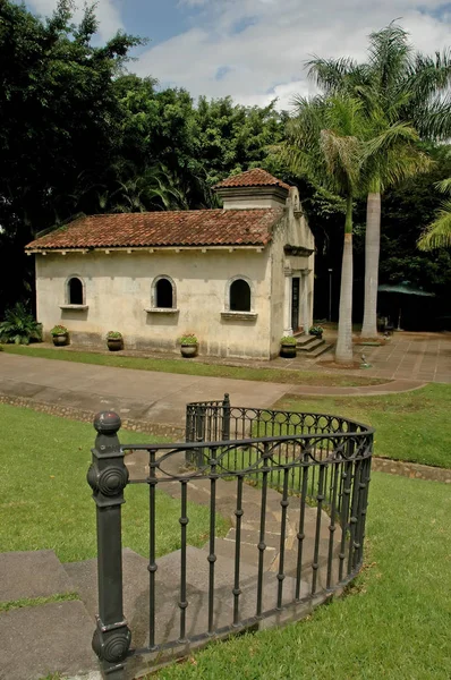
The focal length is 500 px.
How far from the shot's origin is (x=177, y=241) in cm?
1698

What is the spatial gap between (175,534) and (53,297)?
1713 cm

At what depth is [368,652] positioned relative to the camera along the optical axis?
2.65 meters

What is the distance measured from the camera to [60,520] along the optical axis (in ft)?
15.9

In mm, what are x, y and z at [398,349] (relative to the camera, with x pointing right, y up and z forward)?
(6530, -364, 18922)

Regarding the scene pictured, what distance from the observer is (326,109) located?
15.0 metres

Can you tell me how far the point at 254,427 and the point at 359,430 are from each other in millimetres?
5819

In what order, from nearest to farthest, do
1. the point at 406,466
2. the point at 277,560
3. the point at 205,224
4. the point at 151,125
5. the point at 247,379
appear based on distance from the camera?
the point at 277,560 → the point at 406,466 → the point at 247,379 → the point at 205,224 → the point at 151,125

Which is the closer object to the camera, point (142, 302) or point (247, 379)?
point (247, 379)

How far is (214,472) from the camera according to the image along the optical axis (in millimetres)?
2695

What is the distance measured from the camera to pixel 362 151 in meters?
14.2

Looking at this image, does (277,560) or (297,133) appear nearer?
(277,560)

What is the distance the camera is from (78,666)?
7.75 ft

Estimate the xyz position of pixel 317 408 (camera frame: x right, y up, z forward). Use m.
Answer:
(1.99, -1.48, 10.79)

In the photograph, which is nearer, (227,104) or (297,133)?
(297,133)

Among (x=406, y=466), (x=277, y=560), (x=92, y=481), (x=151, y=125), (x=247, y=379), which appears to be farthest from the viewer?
(x=151, y=125)

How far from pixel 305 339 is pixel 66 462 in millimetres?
12768

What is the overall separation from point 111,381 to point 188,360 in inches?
145

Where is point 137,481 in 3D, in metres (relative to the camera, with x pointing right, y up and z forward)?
(-0.43, -0.69, 2.46)

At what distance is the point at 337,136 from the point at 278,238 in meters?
3.81

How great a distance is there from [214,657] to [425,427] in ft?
26.3

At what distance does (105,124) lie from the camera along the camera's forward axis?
20422mm

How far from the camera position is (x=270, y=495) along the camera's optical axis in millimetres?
6098
